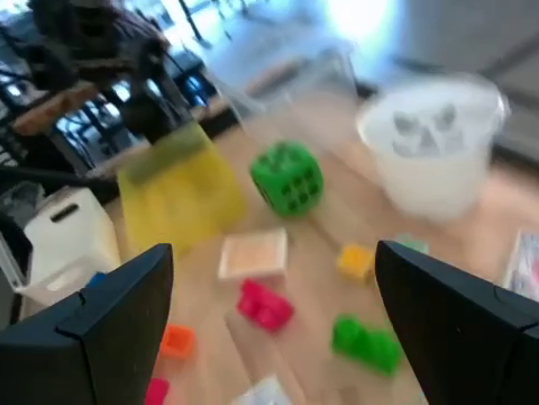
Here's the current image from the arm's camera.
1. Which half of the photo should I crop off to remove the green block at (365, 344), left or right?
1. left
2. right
2.
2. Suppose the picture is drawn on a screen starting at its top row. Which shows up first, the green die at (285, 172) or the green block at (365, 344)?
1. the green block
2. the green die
2.
